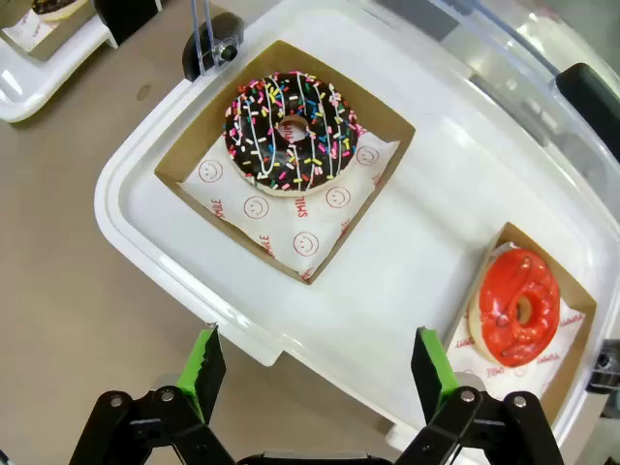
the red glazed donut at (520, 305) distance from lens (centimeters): 24.1
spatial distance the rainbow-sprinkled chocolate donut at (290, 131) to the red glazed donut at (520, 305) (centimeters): 22.1
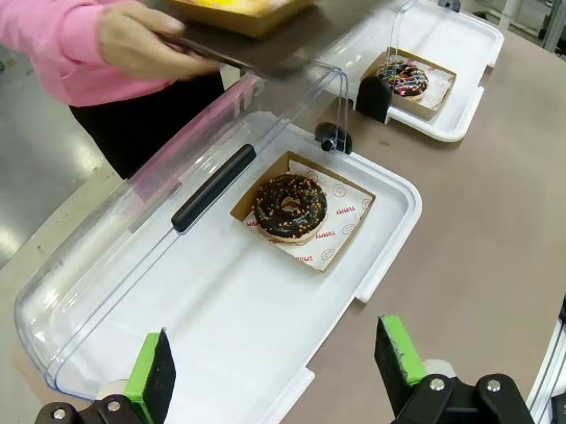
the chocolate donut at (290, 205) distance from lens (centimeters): 48.1
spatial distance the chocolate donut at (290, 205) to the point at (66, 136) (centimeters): 202.0
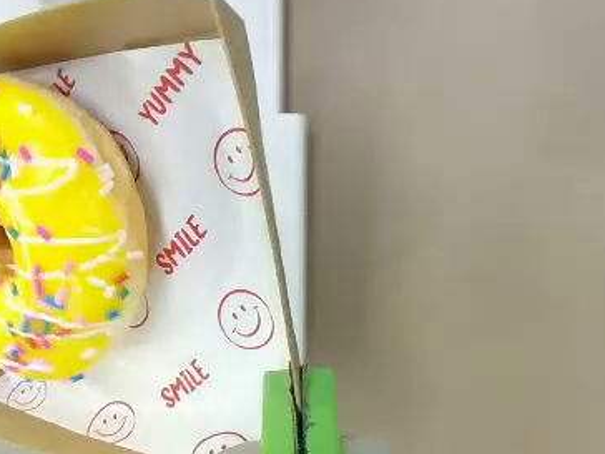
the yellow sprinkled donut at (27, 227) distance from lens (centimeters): 14.5
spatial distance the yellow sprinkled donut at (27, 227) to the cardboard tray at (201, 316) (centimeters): 5.8
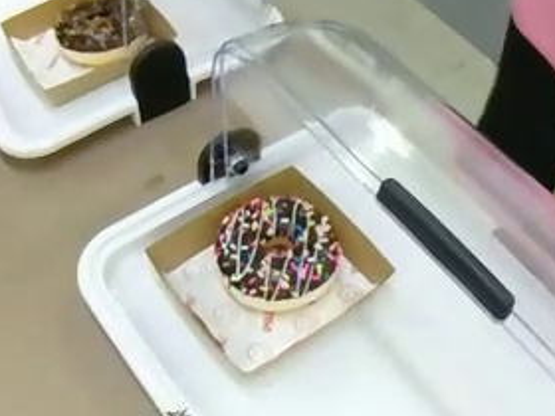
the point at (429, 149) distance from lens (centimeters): 39.6
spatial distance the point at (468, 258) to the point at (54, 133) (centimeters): 40.9
